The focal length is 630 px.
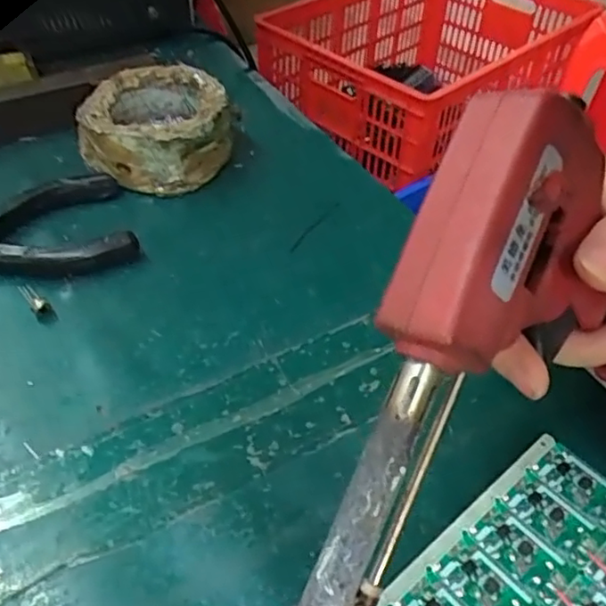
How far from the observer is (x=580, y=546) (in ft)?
0.733

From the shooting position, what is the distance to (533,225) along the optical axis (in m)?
0.178

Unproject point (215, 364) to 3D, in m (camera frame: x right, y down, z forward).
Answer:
(-0.040, 0.028, 0.287)

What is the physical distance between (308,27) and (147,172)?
1212 millimetres

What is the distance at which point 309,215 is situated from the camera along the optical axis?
35.9cm

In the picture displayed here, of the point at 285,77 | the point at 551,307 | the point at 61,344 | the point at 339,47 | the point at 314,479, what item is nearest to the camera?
the point at 551,307

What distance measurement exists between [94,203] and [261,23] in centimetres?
97.9

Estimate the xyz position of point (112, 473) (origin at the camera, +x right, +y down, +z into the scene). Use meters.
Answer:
(-0.074, 0.066, 0.247)

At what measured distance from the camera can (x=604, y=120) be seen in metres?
1.541

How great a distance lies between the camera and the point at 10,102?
0.361m

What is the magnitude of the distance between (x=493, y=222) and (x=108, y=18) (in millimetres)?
380

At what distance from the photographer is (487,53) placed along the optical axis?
184.2cm

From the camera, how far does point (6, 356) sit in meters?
0.282

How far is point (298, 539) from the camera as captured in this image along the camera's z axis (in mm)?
233

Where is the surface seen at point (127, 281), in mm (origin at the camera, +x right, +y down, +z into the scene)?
(-88, -11, 319)

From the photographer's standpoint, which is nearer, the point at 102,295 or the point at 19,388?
the point at 19,388

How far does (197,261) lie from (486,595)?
20.6cm

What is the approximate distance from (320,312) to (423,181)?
0.989m

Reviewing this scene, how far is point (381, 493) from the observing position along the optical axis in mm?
169

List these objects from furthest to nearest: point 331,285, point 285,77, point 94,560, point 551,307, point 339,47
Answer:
point 339,47 > point 285,77 > point 331,285 > point 94,560 > point 551,307

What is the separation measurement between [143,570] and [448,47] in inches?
73.04

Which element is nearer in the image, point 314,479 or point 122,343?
point 314,479

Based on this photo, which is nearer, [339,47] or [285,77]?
[285,77]
